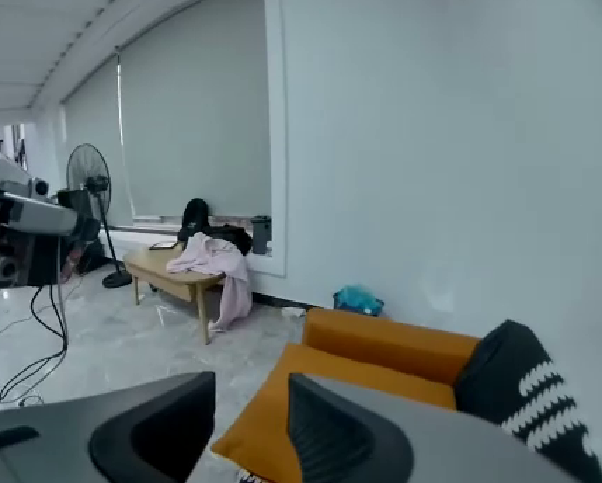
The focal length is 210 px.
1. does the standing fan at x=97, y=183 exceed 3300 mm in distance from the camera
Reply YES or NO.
NO
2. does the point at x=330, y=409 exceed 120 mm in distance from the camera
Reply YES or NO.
NO
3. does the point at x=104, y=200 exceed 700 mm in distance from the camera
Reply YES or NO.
YES
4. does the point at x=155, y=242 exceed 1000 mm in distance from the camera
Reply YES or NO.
YES
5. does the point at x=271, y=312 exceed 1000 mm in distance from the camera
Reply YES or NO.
YES
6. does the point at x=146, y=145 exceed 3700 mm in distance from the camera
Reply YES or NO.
NO
